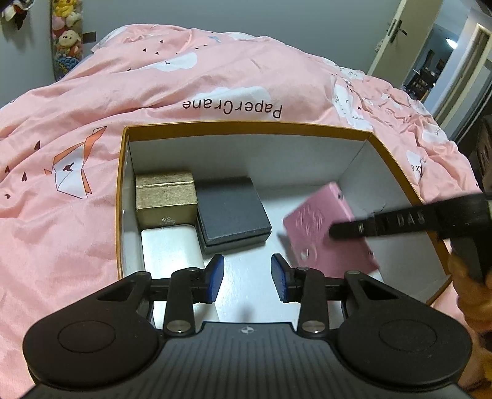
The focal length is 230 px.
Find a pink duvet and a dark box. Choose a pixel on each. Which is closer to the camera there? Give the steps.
Pink duvet: at (147, 74), depth: about 34.1 cm
Dark box: at (233, 219), depth: about 23.7 cm
Comparison: 23.7 < 34.1
Closer: dark box
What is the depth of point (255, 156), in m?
0.249
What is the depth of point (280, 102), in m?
0.380
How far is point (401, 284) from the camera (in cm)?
23.6
